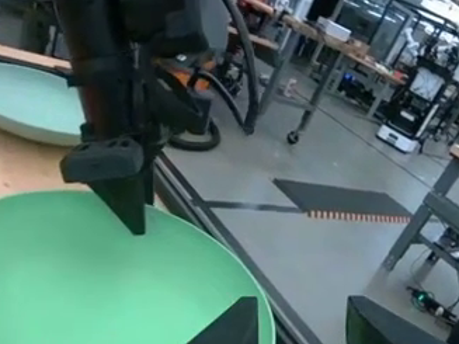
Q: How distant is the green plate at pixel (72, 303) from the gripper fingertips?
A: 29.0 cm
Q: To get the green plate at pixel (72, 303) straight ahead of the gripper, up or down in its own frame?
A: down
